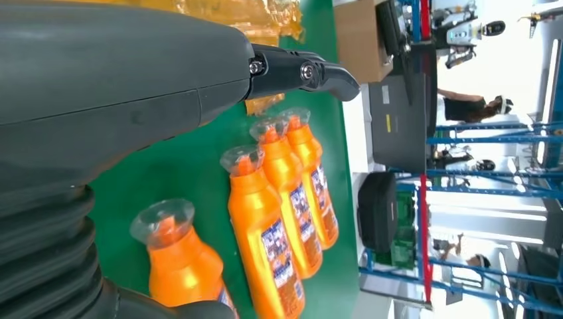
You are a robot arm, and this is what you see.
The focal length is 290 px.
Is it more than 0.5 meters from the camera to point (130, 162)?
no
